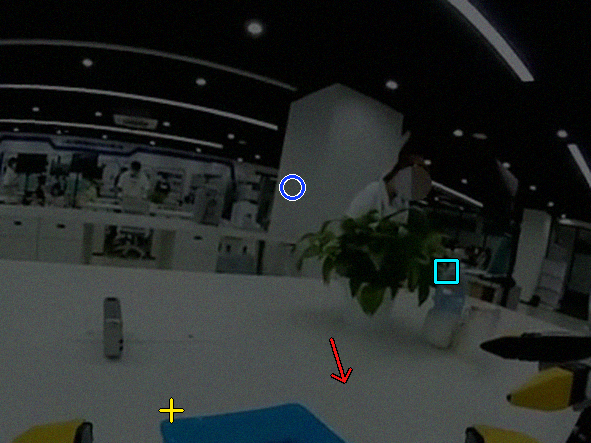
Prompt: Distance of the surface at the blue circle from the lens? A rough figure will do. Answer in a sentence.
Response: In camera coordinates, the surface at the blue circle has a depth of 371cm.

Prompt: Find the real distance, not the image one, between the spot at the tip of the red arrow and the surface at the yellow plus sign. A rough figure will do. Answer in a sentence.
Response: The Euclidean distance from the spot at the tip of the red arrow to the surface at the yellow plus sign measures 30cm.

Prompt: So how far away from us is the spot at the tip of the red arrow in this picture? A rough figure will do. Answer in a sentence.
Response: The camera is separated from the spot at the tip of the red arrow by 52cm.

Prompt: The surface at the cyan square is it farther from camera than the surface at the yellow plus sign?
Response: yes

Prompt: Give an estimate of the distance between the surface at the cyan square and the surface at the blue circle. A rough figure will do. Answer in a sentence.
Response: distance from the surface at the cyan square to the surface at the blue circle is roughly 300cm

